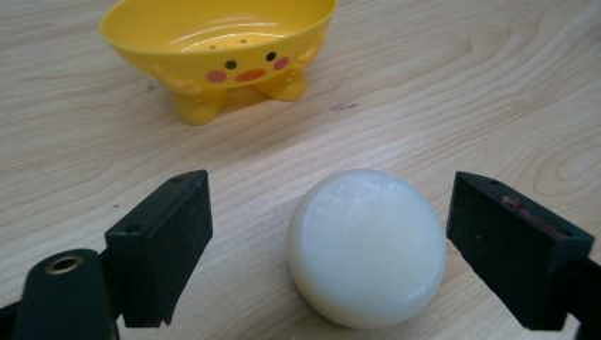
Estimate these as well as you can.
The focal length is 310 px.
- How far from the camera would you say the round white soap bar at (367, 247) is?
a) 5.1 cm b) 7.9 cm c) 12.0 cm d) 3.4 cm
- c) 12.0 cm
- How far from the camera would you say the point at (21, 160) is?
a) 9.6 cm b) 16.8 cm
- b) 16.8 cm
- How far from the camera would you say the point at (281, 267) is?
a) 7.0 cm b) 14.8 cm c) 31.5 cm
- b) 14.8 cm
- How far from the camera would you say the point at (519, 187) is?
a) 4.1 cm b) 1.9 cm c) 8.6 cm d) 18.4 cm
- d) 18.4 cm
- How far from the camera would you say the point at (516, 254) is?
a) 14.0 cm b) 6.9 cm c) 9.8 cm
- b) 6.9 cm
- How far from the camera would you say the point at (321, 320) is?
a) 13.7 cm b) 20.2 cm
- a) 13.7 cm
